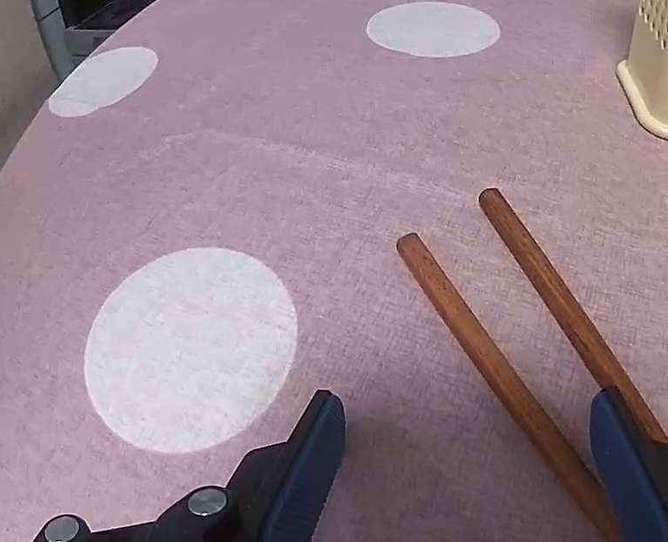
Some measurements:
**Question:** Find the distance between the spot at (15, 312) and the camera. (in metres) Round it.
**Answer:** Roughly 0.17 metres

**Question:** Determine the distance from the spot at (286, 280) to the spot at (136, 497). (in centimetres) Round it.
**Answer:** Roughly 8 centimetres

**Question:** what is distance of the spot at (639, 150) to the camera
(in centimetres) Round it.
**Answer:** Roughly 18 centimetres

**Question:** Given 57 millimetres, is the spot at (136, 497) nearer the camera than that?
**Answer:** No

